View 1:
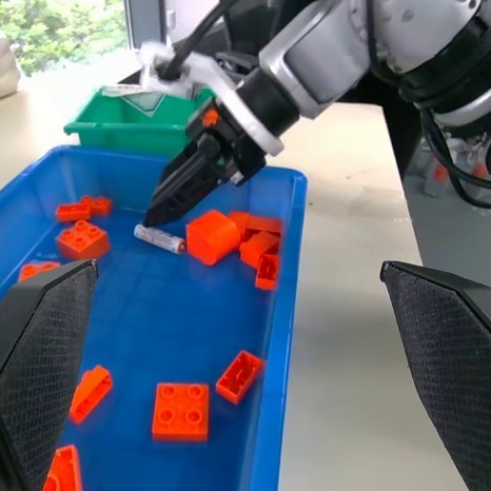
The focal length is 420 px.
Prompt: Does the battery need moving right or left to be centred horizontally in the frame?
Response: Right.

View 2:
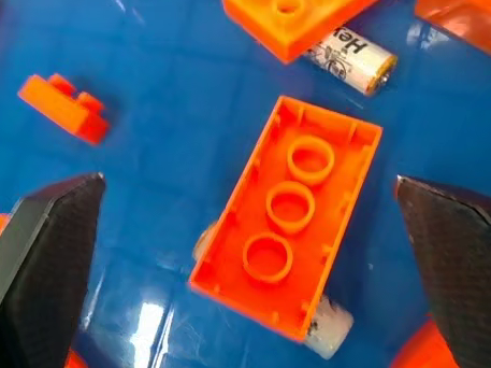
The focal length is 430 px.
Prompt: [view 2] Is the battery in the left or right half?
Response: Right.

